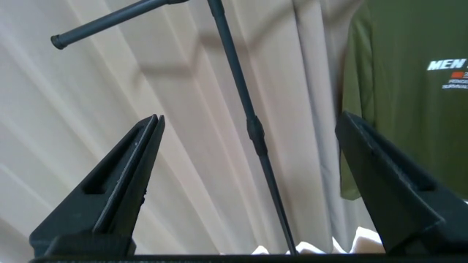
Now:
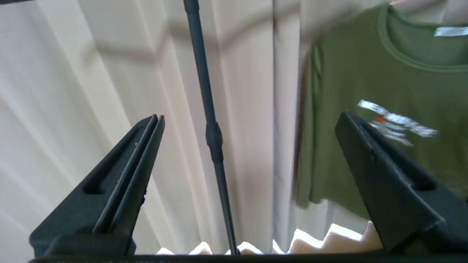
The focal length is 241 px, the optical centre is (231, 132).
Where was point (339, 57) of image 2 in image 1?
[371, 32]
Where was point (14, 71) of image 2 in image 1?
[80, 103]
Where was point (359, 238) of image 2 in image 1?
hidden
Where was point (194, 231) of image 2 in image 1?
[249, 233]
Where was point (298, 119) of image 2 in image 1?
[338, 105]
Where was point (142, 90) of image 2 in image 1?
[184, 102]
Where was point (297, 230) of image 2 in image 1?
[359, 228]
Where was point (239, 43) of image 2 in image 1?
[266, 41]
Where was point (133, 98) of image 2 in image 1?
[176, 110]
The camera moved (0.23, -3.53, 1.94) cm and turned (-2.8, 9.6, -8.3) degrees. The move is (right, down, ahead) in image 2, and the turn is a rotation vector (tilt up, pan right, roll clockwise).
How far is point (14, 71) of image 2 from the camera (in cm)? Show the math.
Match in image 1: (80, 103)
Lens distortion: small
Corrected for the turn = (80, 103) rotated by (2.8, -9.6, 8.3) degrees = (23, 58)
Shift in y = 58 − 71 = -13 px
Pixels from centre = 58 − 132 = -74 px
Depth = (focal length × move down − pixels from centre × move ahead) / shift = (241 × (-3.53) − (-74) × 1.94) / (-13) = (-850.73 − (-143.56)) / (-13) = -707.17 / (-13) = 54.4 cm
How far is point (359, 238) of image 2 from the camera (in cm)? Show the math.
Match in image 1: hidden, so can't triangulate
Depth ≈ 108.4 cm
